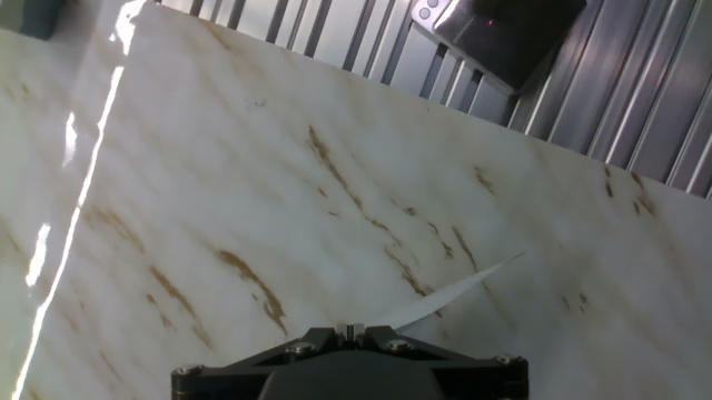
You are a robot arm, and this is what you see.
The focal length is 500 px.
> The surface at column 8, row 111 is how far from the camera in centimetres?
~52.0 centimetres
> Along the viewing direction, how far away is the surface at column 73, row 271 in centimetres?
~53.0 centimetres
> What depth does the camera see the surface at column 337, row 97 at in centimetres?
~49.2 centimetres
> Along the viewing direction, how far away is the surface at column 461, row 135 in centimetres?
~48.5 centimetres
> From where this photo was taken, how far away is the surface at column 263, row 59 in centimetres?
~49.5 centimetres
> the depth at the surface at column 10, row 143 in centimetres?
~52.3 centimetres
